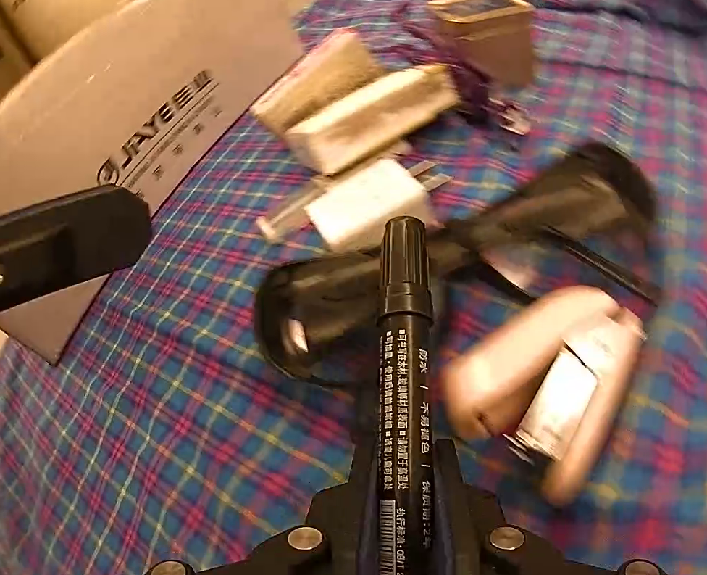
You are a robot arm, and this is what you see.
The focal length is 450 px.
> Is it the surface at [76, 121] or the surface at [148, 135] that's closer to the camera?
surface at [76, 121]
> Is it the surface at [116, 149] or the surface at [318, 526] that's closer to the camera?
surface at [318, 526]
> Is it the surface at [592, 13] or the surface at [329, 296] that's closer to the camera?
surface at [329, 296]
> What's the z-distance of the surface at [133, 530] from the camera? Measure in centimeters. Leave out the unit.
14.7
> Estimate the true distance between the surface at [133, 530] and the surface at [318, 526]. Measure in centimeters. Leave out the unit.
11.7
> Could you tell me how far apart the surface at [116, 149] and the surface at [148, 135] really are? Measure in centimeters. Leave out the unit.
2.4
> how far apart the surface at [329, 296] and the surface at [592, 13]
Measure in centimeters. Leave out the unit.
31.0
